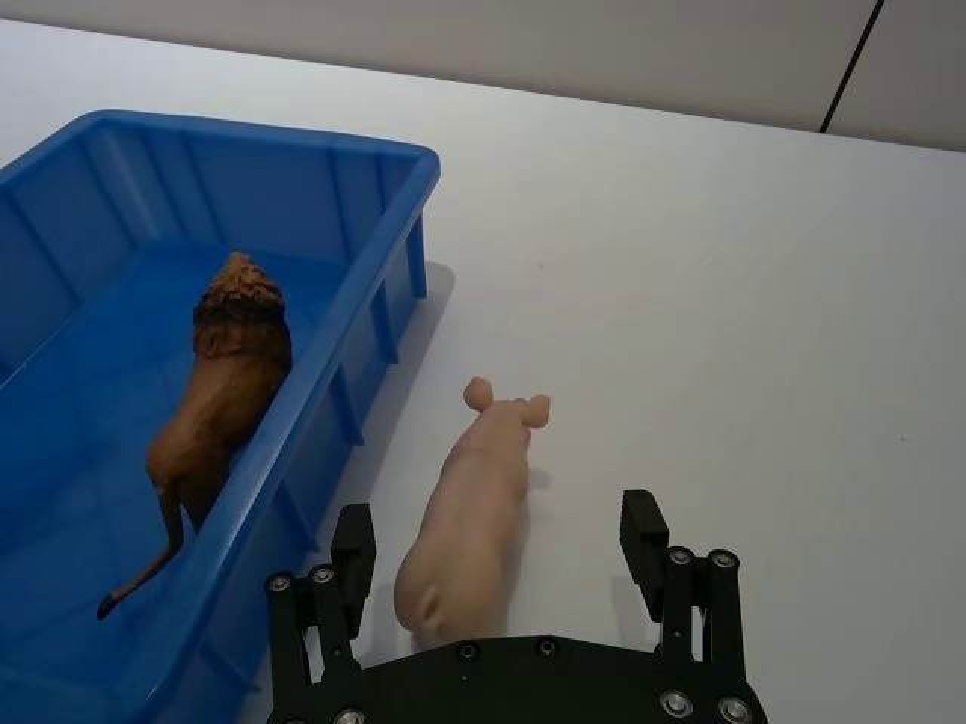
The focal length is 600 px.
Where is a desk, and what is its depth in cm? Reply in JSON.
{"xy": [725, 302], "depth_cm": 30.6}
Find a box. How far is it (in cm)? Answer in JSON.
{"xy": [409, 168], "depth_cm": 26.4}
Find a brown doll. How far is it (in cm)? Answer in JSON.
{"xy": [228, 379], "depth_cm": 19.8}
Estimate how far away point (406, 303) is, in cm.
28.3
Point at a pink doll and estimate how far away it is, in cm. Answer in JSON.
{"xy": [476, 483], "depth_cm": 17.8}
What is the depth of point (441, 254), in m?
0.329
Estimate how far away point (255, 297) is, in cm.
20.6
